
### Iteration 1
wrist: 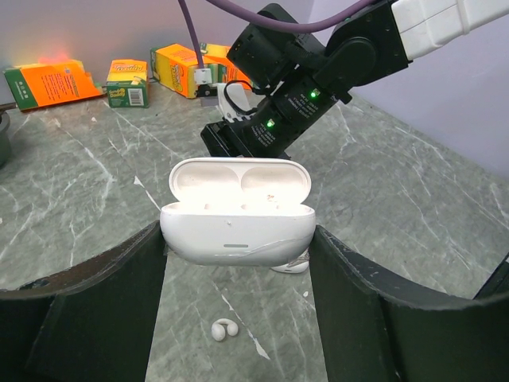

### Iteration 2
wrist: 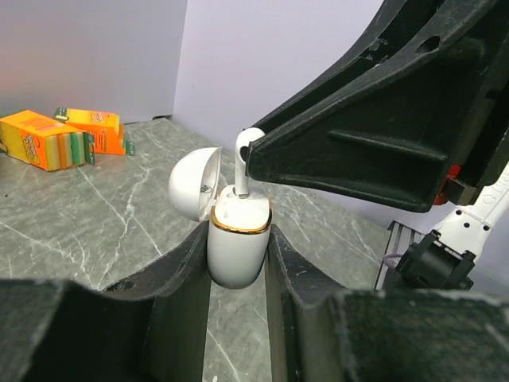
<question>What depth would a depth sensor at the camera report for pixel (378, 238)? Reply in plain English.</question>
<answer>It's roughly 681 mm from the lens.</answer>
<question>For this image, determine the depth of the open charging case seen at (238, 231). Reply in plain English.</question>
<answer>Around 104 mm.</answer>
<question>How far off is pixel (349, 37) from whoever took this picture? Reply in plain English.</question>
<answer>It's about 656 mm away.</answer>
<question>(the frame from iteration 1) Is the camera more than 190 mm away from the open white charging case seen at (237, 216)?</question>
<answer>no</answer>
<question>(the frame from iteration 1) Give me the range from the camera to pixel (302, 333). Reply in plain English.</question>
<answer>Depth: 342 mm.</answer>
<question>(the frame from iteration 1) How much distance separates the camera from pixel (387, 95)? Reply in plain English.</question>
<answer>782 mm from the camera.</answer>
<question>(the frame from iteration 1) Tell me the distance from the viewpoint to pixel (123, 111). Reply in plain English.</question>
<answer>Close to 607 mm.</answer>
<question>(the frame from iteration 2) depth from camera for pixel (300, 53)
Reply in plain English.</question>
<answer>Depth: 719 mm.</answer>
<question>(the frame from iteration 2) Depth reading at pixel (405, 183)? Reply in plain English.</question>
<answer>About 135 mm.</answer>
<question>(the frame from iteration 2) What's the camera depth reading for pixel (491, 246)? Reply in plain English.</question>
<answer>Pixel (491, 246) sits about 670 mm away.</answer>
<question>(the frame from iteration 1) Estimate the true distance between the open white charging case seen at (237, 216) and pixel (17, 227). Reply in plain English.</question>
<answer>Estimated: 397 mm.</answer>
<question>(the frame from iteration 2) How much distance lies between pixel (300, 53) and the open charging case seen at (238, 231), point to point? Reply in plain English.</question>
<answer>Estimated: 710 mm.</answer>
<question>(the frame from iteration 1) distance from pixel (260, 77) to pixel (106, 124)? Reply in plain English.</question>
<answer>approx 375 mm</answer>
